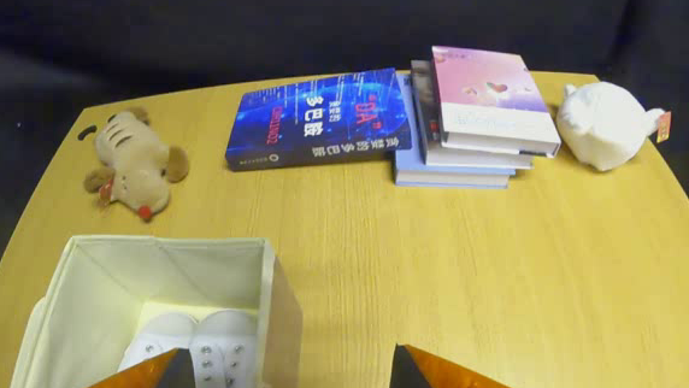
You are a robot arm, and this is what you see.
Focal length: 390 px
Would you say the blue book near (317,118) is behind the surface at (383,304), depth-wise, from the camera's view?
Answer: Yes.
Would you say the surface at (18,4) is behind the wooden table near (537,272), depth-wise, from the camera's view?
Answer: Yes.
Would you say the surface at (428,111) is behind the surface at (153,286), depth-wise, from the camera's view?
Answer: Yes.
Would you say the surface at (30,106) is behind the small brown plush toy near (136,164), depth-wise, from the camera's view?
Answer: Yes.
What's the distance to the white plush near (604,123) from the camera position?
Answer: 47.6cm.
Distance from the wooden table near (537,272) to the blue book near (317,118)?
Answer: 38.5cm.
